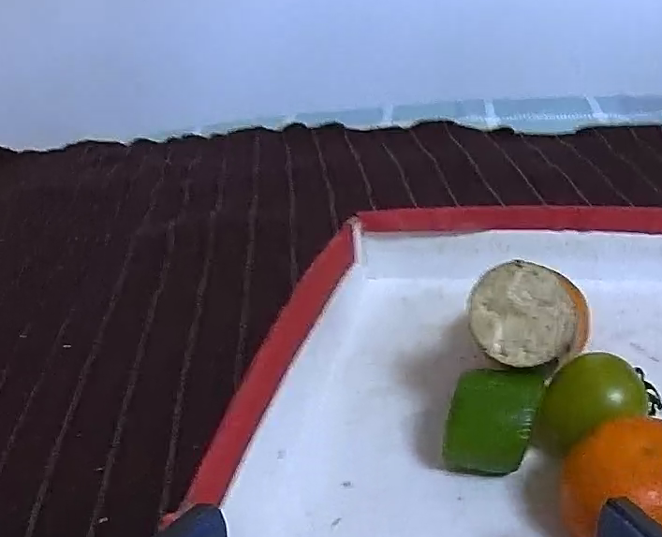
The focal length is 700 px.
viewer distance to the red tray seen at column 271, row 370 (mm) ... 241
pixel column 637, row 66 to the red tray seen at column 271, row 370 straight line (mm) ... 725
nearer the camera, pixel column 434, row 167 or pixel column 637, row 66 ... pixel column 434, row 167
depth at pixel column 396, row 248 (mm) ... 323
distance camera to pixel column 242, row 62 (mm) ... 922
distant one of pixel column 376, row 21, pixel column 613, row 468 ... pixel column 376, row 21
